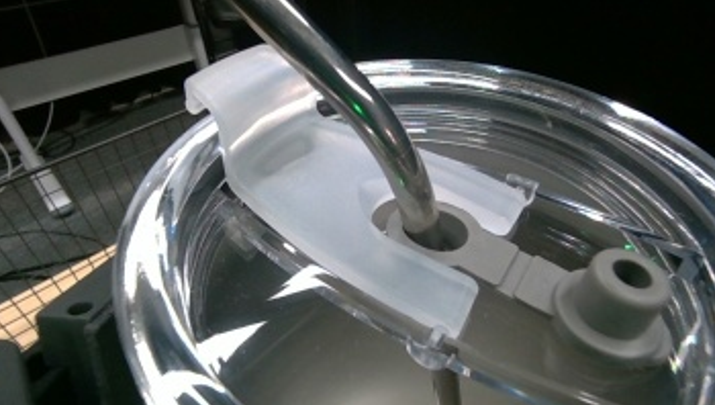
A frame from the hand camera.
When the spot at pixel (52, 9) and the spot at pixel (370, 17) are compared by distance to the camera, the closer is the spot at pixel (370, 17).
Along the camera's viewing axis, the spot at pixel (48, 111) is 195 cm out.
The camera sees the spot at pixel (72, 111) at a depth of 206 cm.
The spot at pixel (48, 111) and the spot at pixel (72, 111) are 12 cm apart.
